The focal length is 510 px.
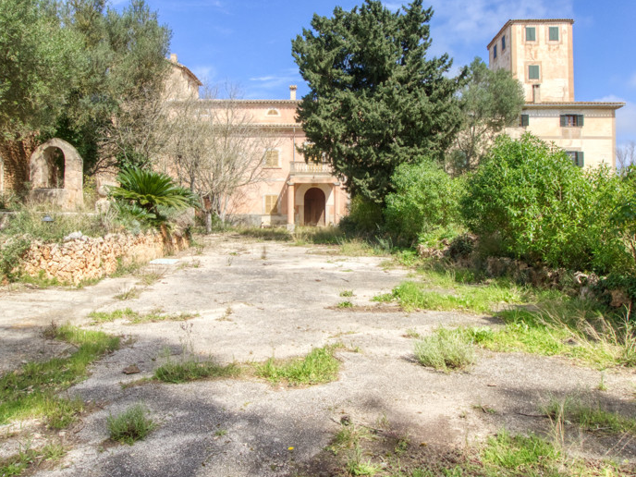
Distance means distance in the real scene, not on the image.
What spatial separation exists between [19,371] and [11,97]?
1078 cm

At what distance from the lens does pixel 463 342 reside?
4917 millimetres

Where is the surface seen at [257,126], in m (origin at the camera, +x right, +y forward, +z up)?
(-3.36, 28.66, 6.39)

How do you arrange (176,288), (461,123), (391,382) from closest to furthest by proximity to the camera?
(391,382) < (176,288) < (461,123)

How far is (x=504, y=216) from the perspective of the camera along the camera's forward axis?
896cm

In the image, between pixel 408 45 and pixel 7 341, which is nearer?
pixel 7 341

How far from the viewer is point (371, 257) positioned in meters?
14.9

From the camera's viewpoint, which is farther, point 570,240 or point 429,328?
point 570,240

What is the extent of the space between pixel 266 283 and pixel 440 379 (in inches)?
229

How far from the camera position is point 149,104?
2059cm

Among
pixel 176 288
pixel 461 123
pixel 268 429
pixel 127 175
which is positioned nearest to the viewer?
pixel 268 429

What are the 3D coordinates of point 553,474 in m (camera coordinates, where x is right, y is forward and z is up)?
(1.22, 2.66, -1.21)

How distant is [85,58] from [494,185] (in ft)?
41.9

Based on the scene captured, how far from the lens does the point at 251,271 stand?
37.8ft

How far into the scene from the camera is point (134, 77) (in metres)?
20.2

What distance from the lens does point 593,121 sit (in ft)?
105

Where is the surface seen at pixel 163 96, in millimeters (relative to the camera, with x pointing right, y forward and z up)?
(-6394, 21207, 5946)

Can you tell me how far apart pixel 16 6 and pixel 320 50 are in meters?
10.0

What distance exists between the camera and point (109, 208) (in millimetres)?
12106

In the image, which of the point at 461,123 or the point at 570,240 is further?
the point at 461,123

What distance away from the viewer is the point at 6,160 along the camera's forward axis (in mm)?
18507

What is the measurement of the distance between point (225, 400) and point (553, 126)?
33150mm

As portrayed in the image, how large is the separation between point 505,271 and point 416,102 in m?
9.87
